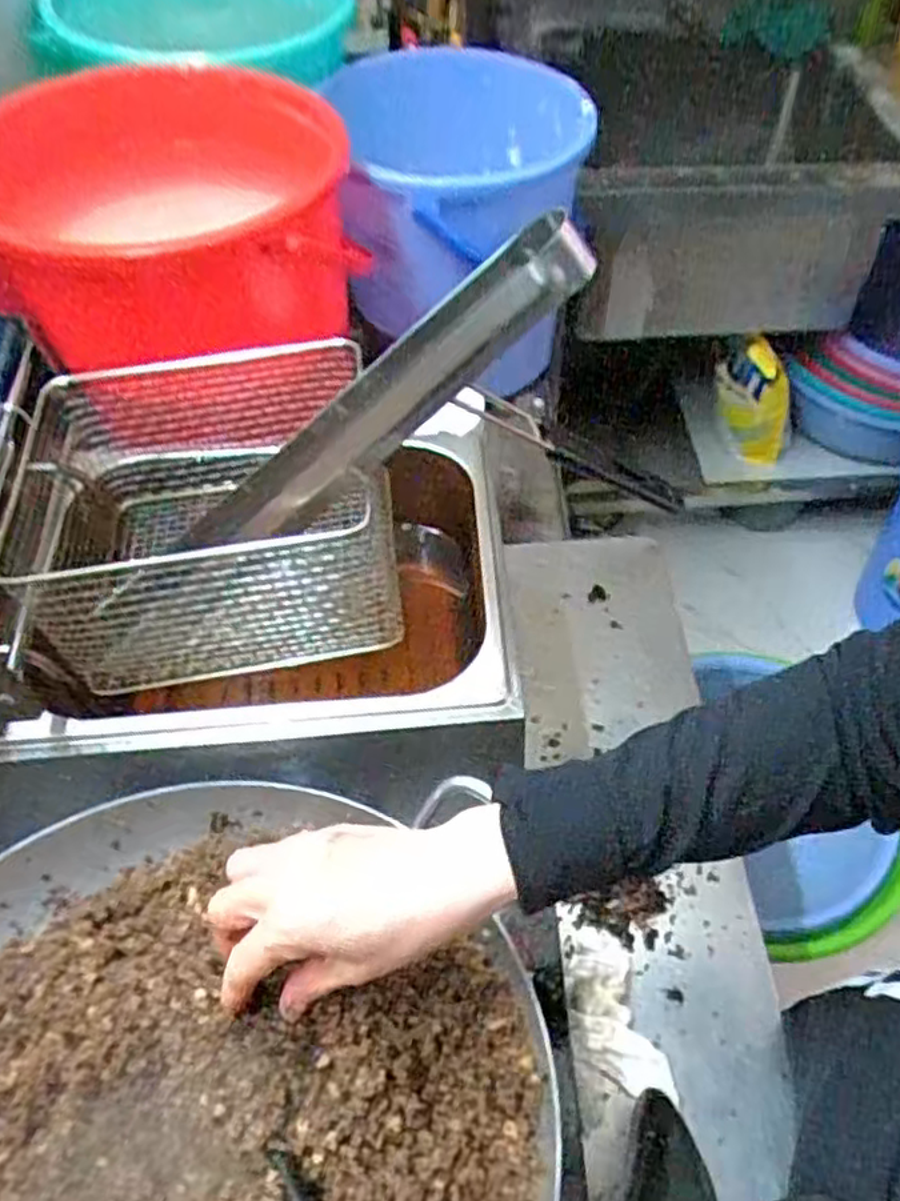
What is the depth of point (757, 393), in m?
1.527
